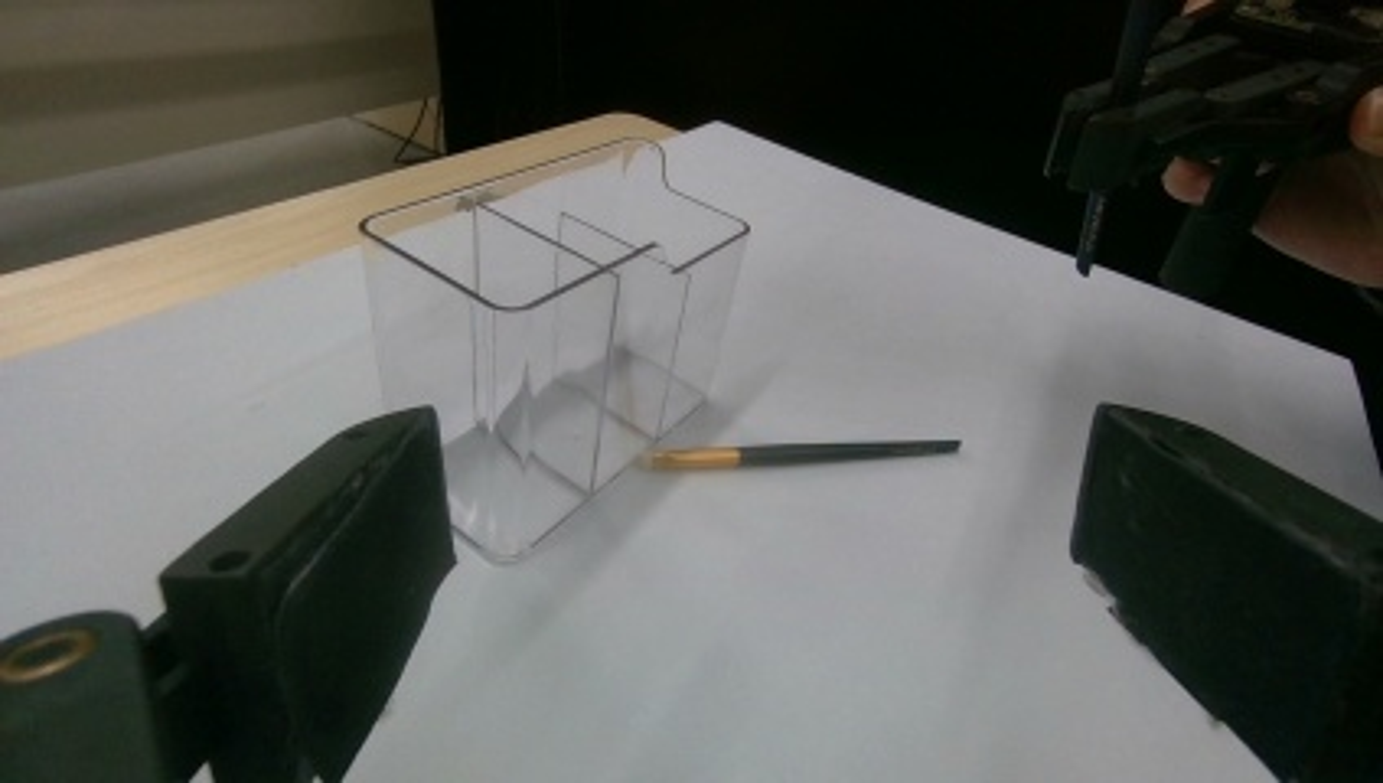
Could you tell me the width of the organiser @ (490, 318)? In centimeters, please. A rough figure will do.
13cm
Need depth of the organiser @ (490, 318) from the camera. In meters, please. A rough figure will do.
0.17m
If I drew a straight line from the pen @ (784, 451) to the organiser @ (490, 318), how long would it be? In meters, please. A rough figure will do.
0.15m
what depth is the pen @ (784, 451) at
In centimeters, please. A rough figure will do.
29cm
